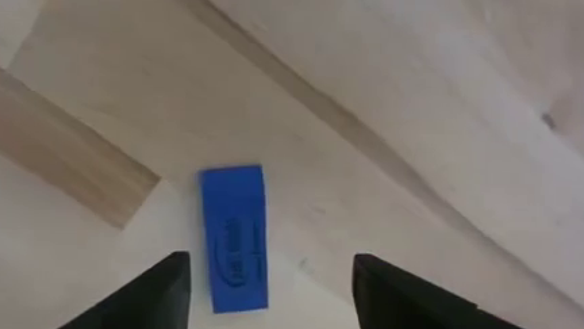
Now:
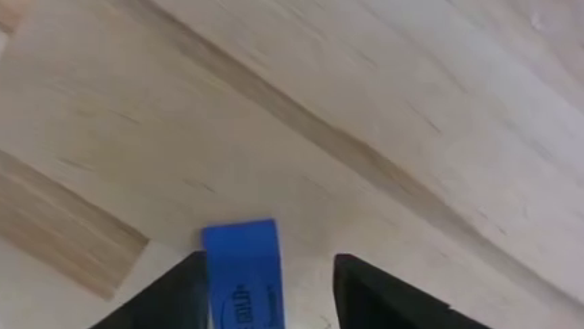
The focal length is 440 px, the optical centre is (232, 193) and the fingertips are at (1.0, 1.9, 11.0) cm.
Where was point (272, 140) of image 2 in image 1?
[265, 98]
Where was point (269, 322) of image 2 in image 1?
[254, 251]
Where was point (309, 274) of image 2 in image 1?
[289, 214]
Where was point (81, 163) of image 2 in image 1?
[104, 109]
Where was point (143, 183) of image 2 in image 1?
[157, 129]
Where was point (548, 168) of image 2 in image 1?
[489, 138]
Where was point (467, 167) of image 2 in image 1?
[425, 132]
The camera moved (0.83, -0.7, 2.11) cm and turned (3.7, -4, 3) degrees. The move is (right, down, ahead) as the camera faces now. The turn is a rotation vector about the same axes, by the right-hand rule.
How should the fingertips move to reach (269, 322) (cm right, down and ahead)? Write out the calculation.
Match in image 1: (254, 251)
Lens distortion: small
Without the rotation = (254, 251) rotated by (-3.7, 4, -3) degrees = (289, 279)
Shift in y = 279 − 322 = -43 px
Pixels from centre = 279 − 193 = 86 px
Depth = (focal length × move down − pixels from centre × move ahead) ÷ shift = (440 × (-0.7) − 86 × 2.11) ÷ (-43) = (-308 − 181.46) ÷ (-43) = -489.46 ÷ (-43) = 11.4 cm
Right of the camera = (x − centre x) × depth ÷ focal length = (269 − 232) × 11.4 ÷ 440 = 1.0 cm
Down from the camera = (y − centre y) × depth ÷ focal length = (322 − 193) × 11.4 ÷ 440 = 3.3 cm
Offset = (right, down, depth) − fingertips = (1.0, 3.3, 11.4) − (1.0, 1.9, 11.0) = (0.0, 1.4, 0.4) cm
Between the fingers? maybe
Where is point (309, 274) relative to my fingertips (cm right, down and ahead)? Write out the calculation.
Match in image 1: (289, 214)
Lens distortion: small
Without the rotation = (289, 214) rotated by (-3.7, 4, -3) degrees = (323, 239)
Shift in y = 239 − 274 = -35 px
Pixels from centre = 239 − 193 = 46 px
Depth = (focal length × move down − pixels from centre × move ahead) ÷ shift = (440 × (-0.7) − 46 × 2.11) ÷ (-35) = (-308 − 97.06) ÷ (-35) = -405.06 ÷ (-35) = 11.6 cm
Right of the camera = (x − centre x) × depth ÷ focal length = (309 − 232) × 11.6 ÷ 440 = 2.0 cm
Down from the camera = (y − centre y) × depth ÷ focal length = (274 − 193) × 11.6 ÷ 440 = 2.1 cm
Offset = (right, down, depth) − fingertips = (2.0, 2.1, 11.6) − (1.0, 1.9, 11.0) = (1.0, 0.2, 0.6) cm
Between the fingers? maybe
